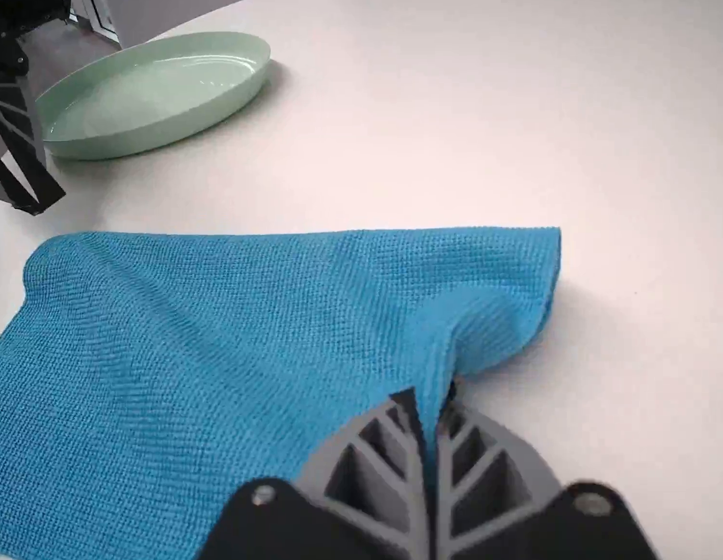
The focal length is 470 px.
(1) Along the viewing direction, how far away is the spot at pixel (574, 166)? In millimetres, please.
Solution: ~233 mm
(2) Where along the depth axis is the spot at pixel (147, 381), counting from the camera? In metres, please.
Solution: ~0.156 m
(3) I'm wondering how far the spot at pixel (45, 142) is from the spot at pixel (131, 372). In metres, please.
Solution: ~0.218 m
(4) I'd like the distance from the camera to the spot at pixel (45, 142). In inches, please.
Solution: ~11.6 in
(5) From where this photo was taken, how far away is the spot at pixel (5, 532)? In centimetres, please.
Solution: ~13.1 cm
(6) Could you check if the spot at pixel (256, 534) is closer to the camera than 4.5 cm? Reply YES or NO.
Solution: NO
